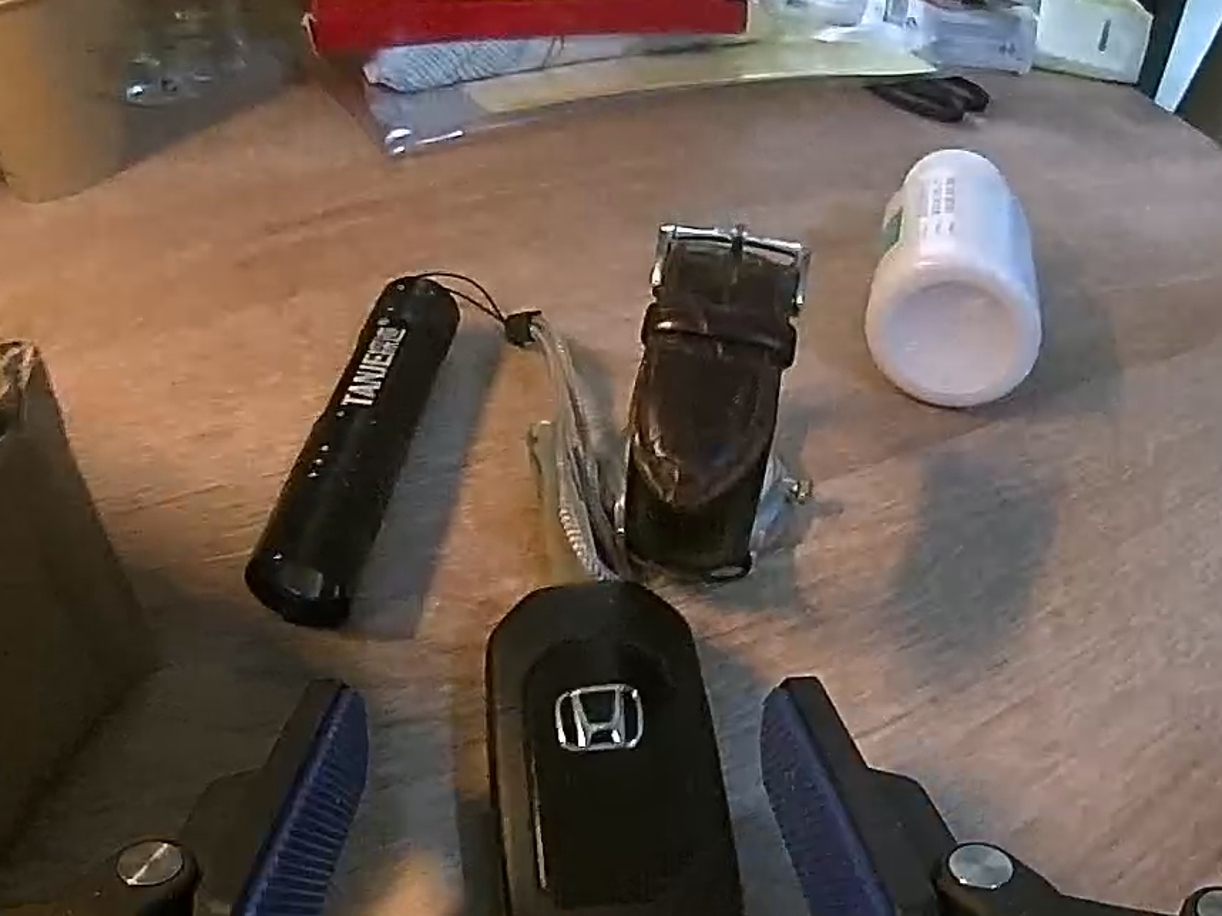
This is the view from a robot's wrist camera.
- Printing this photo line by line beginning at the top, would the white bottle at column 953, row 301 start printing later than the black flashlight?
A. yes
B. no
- B
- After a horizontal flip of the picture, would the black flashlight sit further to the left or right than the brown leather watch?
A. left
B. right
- B
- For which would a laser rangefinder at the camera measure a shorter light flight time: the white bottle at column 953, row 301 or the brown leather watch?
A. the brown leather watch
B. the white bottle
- A
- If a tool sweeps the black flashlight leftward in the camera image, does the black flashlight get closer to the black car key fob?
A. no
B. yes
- A
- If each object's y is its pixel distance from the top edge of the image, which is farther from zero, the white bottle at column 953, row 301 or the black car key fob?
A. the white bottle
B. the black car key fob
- B
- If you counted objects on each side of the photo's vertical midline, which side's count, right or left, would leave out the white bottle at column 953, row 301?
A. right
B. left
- B
